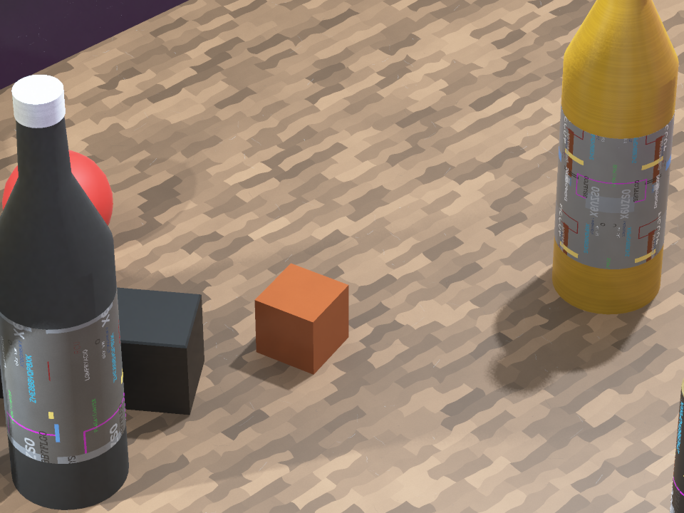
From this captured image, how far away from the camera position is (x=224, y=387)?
1924mm

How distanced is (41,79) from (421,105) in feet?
1.804

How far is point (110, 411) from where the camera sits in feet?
5.905

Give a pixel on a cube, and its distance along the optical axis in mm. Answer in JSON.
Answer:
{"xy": [302, 318], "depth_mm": 1908}

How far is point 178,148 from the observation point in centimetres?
213.6

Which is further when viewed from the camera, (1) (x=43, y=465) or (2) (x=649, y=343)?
(2) (x=649, y=343)

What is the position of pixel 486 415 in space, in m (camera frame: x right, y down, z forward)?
(0.096, 0.105, 1.900)

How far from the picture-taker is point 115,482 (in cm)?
183.8

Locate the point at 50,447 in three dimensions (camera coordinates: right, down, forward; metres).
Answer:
(-0.182, 0.120, 1.798)

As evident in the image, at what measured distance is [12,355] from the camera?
1764 mm

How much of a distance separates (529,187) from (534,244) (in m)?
0.067

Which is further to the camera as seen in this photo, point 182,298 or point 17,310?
point 182,298

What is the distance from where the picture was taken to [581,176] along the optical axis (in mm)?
1919

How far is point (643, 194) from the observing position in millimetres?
1922

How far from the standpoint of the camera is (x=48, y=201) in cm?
170.2

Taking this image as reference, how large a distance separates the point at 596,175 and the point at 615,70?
0.272 feet

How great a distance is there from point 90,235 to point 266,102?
48.0 cm

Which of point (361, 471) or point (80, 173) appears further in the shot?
point (80, 173)
